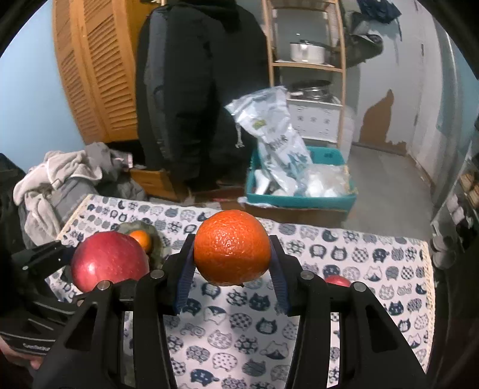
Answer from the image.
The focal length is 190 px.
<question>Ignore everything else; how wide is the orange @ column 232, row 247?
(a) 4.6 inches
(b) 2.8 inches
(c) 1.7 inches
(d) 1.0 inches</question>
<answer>c</answer>
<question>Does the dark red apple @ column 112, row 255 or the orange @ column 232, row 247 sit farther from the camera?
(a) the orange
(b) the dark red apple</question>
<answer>b</answer>
